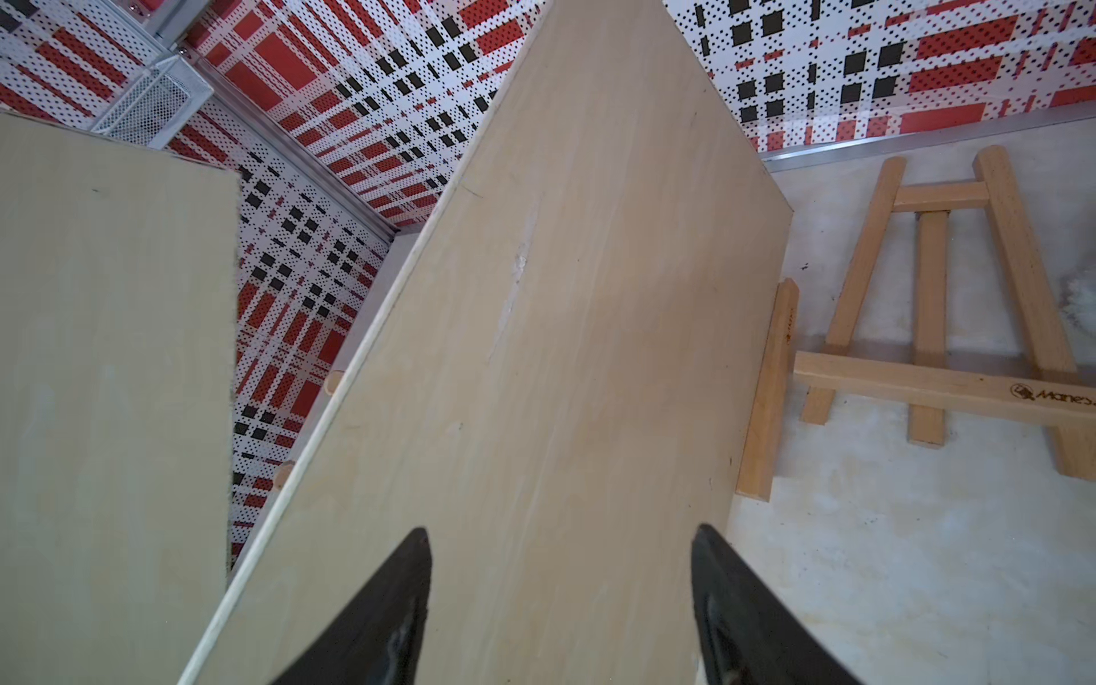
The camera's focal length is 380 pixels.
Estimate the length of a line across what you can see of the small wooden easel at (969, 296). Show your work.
Real size ≈ 27.2 cm
Edges: (939, 446), (1001, 146)
Size in pixels = √((1001 - 939)² + (446 - 146)²) = 306 px
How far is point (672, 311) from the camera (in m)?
0.28
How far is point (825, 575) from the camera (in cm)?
30.8
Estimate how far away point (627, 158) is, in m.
0.26
